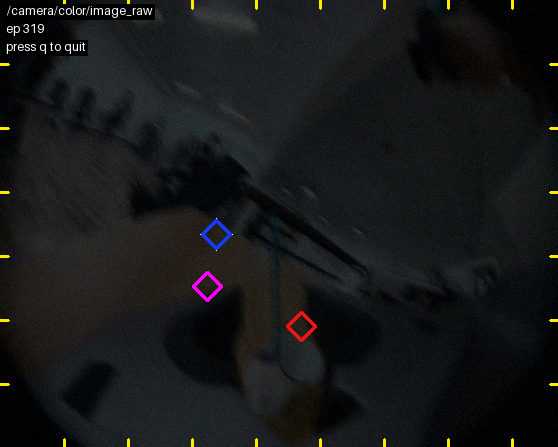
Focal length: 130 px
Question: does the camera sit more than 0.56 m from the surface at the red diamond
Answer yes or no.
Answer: No.

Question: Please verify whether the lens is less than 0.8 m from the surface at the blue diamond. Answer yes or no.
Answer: Yes.

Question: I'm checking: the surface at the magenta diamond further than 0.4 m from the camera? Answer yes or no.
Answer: No.

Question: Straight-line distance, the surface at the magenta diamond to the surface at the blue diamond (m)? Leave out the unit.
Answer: 0.30

